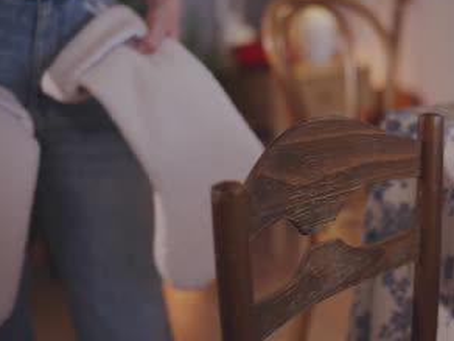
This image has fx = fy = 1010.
Judging by eye, the chair backrest at x=345, y=45 is 3.4 m from the camera.
Along the camera's viewing axis, the point at x=28, y=38 is 2.1 m out.
Of the point at x=230, y=265 and the point at x=134, y=224, nearest the camera position is the point at x=230, y=265.
